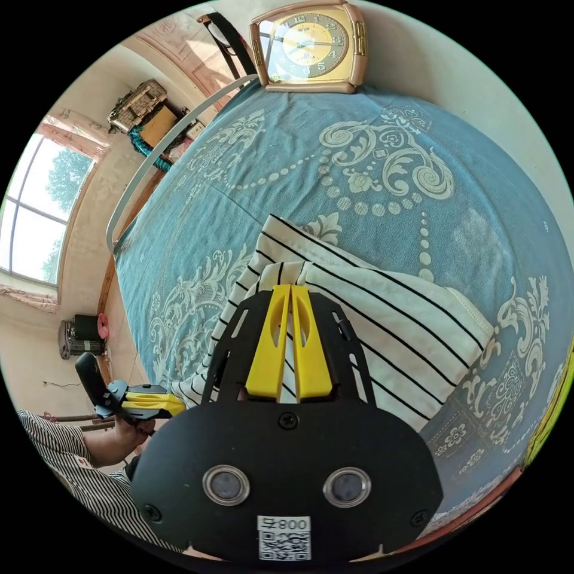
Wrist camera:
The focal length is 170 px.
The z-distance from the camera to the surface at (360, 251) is 9.6 inches.
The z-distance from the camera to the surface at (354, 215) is 10.0 inches.
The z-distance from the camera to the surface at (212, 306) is 12.7 inches.
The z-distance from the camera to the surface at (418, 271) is 8.2 inches.
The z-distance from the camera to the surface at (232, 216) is 13.5 inches.
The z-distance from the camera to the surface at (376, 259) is 9.2 inches.
